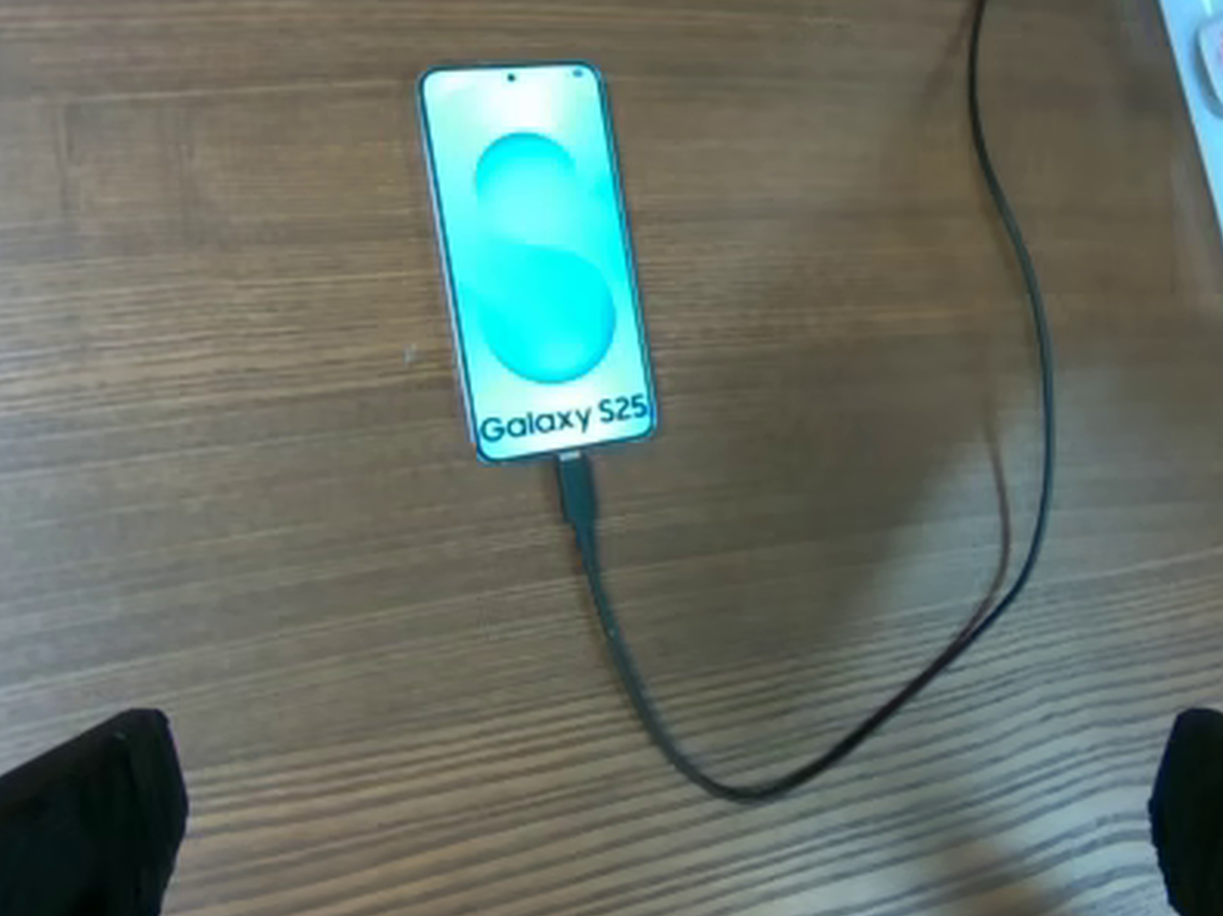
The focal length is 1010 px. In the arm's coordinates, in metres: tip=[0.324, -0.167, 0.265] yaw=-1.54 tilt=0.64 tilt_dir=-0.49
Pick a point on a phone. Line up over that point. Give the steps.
Phone: at (555, 372)
Going straight down, the gripper lands at: (394, 567)
Gap right in the image ≈ 0.055 m
Gap up in the image ≈ 0.072 m
Image right, in the arm's axes = (cos(yaw), sin(yaw)) = (cos(-1.54), sin(-1.54)) = (0.031, -1.000)
Image up, in the arm's axes = (-sin(yaw), cos(yaw)) = (1.000, 0.031)
Move = gap right × image right + gap up × image up = 0.055 × (0.031, -1.000) + 0.072 × (1.000, 0.031) = (0.074, -0.053) m
New position = tip + move = (0.324, -0.167) + (0.074, -0.053) = (0.398, -0.220) m
Length of the move = √(0.074² + (-0.053)²) = 0.091 m
Lined up to begin with (within 0.02 m)? 0.091 ≥ 0.02, so no
